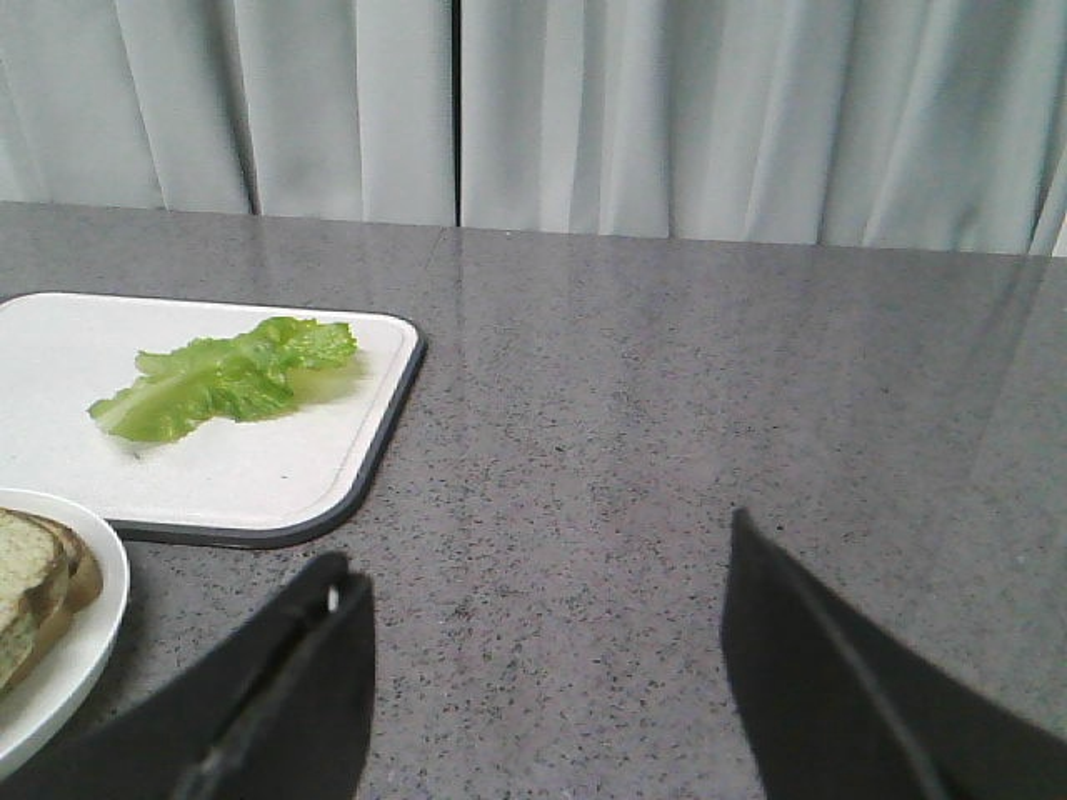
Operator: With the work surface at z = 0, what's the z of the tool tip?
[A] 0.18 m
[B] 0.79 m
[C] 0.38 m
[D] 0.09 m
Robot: [A] 0.18 m
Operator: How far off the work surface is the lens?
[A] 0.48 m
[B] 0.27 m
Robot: [B] 0.27 m
